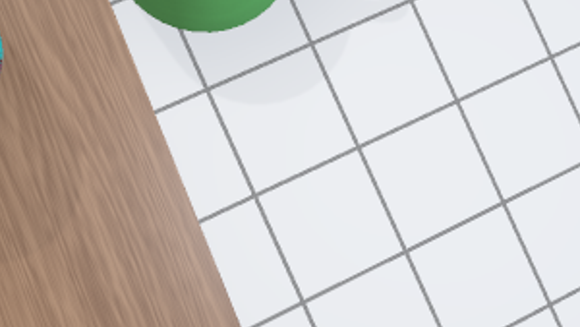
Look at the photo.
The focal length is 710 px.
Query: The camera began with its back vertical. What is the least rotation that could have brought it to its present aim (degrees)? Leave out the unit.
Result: 83
